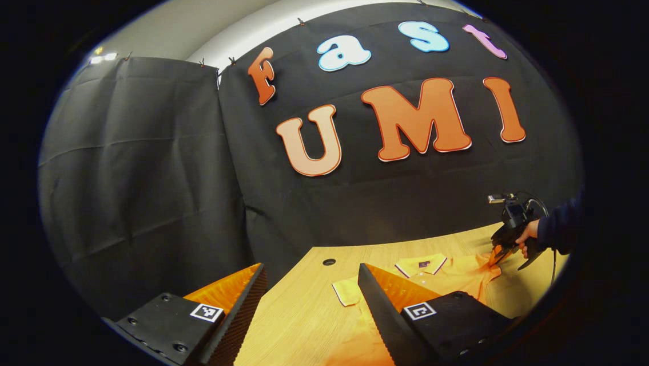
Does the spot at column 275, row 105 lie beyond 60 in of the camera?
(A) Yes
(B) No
(B)

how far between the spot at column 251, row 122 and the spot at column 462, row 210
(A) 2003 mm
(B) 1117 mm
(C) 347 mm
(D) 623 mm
(B)

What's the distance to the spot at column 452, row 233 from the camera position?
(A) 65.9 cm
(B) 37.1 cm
(A)

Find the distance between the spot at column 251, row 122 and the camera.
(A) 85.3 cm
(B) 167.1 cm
(A)

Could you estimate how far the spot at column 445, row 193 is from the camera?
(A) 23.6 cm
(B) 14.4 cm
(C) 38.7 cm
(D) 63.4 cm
(D)

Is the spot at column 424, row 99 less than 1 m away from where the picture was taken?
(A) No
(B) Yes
(B)

